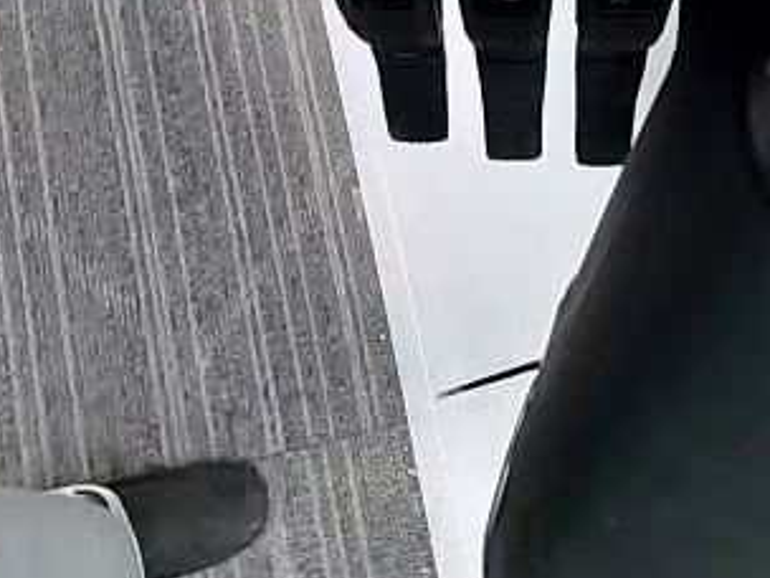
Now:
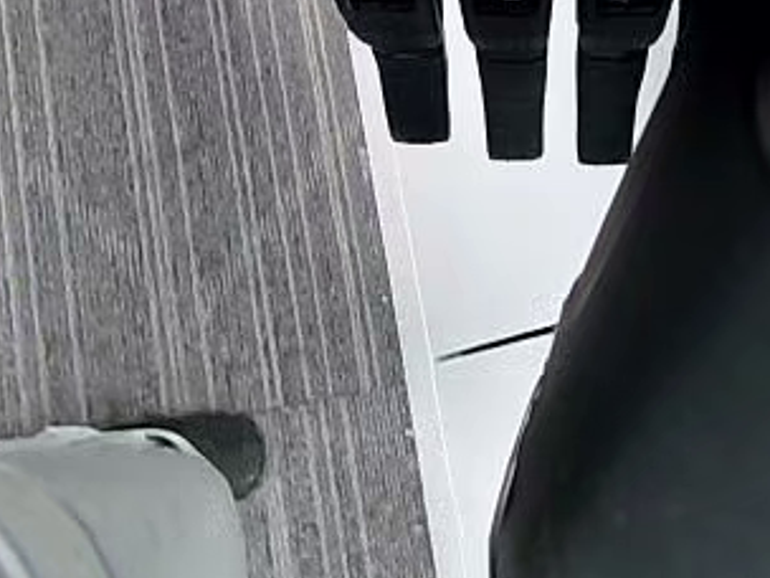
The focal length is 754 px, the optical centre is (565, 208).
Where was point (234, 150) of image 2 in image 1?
[228, 196]
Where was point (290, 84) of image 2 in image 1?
[282, 129]
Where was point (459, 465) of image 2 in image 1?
[465, 505]
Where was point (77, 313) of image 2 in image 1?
[76, 366]
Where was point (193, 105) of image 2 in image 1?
[186, 154]
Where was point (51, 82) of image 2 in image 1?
[45, 137]
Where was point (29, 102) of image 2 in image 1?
[23, 158]
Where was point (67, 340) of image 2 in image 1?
[66, 395]
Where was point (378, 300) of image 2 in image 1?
[377, 339]
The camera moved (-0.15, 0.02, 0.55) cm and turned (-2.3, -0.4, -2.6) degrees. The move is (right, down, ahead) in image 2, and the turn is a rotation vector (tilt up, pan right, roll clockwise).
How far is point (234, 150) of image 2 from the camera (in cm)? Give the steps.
Same point in image 1: (228, 196)
Lens distortion: small
With the camera's turn undone = (228, 196) rotated by (2.3, 0.4, 2.6) degrees = (235, 151)
Shift in x = 235 − 234 = 1 px, too small to triangulate
Depth ≈ 61.6 cm
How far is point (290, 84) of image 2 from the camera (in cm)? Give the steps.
Same point in image 1: (282, 129)
Lens distortion: small
With the camera's turn undone = (282, 129) rotated by (2.3, 0.4, 2.6) degrees = (291, 86)
Shift in y = 86 − 84 = 2 px, too small to triangulate
Depth ≈ 64.3 cm
